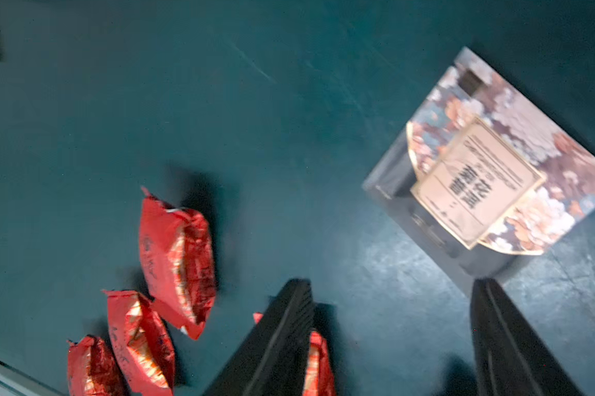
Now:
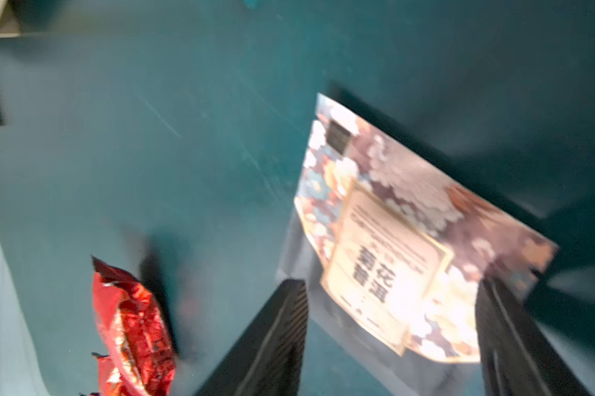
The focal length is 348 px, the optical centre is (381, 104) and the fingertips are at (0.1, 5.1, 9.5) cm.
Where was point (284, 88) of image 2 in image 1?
[405, 48]
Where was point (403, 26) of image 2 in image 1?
[526, 13]
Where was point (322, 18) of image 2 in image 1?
out of view
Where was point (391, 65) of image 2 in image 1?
[511, 41]
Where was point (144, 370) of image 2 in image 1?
[193, 293]
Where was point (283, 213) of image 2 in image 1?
[379, 148]
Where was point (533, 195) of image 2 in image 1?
out of view
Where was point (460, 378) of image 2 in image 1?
[517, 266]
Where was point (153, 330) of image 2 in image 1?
[203, 258]
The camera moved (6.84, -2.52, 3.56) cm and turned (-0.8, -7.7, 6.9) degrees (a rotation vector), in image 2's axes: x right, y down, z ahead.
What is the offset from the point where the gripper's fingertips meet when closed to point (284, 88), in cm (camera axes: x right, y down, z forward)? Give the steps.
Same point in image 1: (405, 48)
Lens distortion: small
Without the rotation = (405, 48) rotated by (0.8, 7.7, -6.9) degrees = (445, 37)
Parallax in x = 445 − 284 = 161 px
Pixels from centre = 445 − 381 = 64 px
Depth = (focal length × move right − pixels from centre × move ahead) / parallax = (348 × 6.84 − 64 × 3.56) / 161 = (2380.32 − 227.84) / 161 = 2152.48 / 161 = 13.4 cm
Right of the camera = (x − centre x) × depth / focal length = (284 − 381) × 13.4 / 348 = -3.7 cm
Down from the camera = (y − centre y) × depth / focal length = (88 − 104) × 13.4 / 348 = -0.6 cm
From the fingertips = (right, down, depth) − fingertips = (-3.7, -0.6, 13.4) − (0.1, 5.1, 9.5) = (-3.8, -5.7, 3.9) cm
Would closing now pinch that exact spot? no
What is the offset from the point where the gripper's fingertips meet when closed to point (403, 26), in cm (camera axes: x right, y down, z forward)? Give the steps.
Same point in image 1: (526, 13)
Lens distortion: small
Without the rotation = (526, 13) rotated by (0.8, 7.7, -6.9) degrees = (572, -19)
Parallax in x = 572 − 403 = 169 px
Pixels from centre = 572 − 381 = 191 px
Depth = (focal length × move right − pixels from centre × move ahead) / parallax = (348 × 6.84 − 191 × 3.56) / 169 = (2380.32 − 679.96) / 169 = 1700.36 / 169 = 10.1 cm
Right of the camera ≈ 0.7 cm
Down from the camera ≈ -2.1 cm
From the fingertips = (right, down, depth) − fingertips = (0.7, -2.1, 10.1) − (0.1, 5.1, 9.5) = (0.6, -7.2, 0.6) cm
Would closing now pinch that exact spot? no
